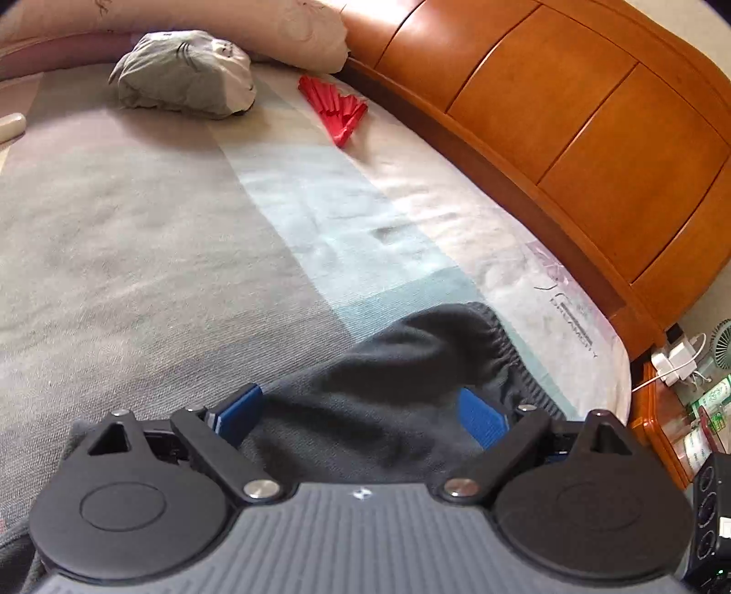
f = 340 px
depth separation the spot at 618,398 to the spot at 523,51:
141 millimeters
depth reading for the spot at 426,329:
232 millimeters
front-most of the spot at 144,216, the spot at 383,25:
the spot at 144,216
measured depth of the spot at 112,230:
187 millimeters
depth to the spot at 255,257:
232 millimeters
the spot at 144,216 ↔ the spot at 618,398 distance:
556 millimeters
